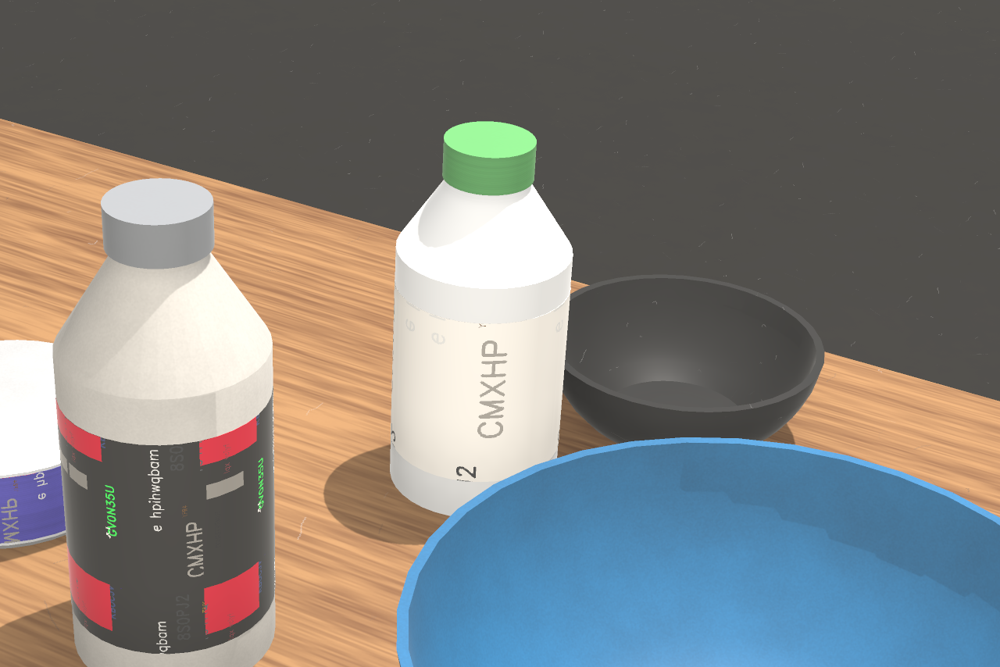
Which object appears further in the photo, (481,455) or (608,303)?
(608,303)

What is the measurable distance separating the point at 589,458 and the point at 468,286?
0.254 ft

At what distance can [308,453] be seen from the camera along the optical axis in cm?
65.9

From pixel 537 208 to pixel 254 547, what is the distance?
0.480ft

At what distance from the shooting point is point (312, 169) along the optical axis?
2423 mm

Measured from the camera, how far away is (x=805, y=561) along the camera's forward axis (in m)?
0.55

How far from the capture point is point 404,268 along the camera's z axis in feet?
1.97

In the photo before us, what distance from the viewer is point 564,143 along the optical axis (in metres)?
2.54

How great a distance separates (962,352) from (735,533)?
158.4 cm

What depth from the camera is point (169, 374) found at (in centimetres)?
49.4

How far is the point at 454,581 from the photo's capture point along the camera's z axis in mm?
510

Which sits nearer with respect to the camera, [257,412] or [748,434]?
[257,412]

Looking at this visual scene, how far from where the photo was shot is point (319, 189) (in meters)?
2.37

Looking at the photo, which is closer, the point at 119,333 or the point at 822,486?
the point at 119,333

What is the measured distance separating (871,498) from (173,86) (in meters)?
2.22

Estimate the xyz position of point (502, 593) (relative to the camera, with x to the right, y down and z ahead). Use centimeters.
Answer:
(0.1, 7.5, 52.7)

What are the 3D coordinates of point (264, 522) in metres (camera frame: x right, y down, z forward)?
(-0.069, 0.055, 0.538)

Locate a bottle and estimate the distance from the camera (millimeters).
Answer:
(166,444), 500 millimeters
